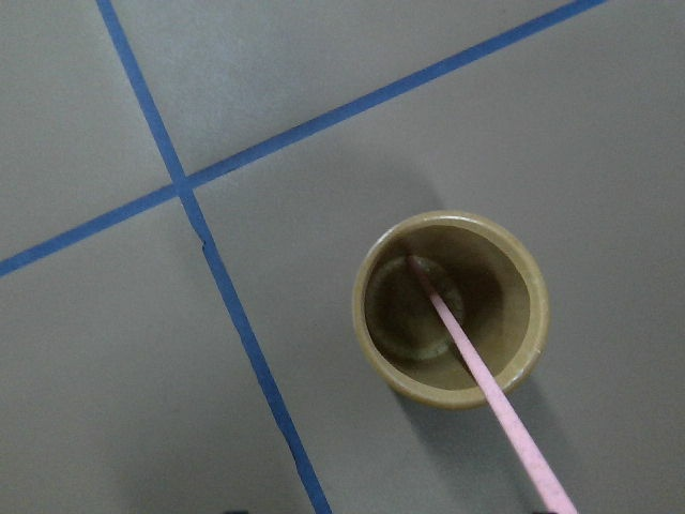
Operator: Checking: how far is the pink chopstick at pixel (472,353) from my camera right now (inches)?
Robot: 9.0 inches from the camera.
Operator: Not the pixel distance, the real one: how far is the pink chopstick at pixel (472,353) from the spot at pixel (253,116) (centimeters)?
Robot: The distance is about 21.8 centimeters.
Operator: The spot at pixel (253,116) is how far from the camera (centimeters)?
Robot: The depth is 34.1 centimeters.
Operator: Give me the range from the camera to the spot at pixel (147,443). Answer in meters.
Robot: Looks like 0.323 meters.
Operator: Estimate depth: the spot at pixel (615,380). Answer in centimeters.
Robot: Depth: 32.7 centimeters.
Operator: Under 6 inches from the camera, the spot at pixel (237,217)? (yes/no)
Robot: No
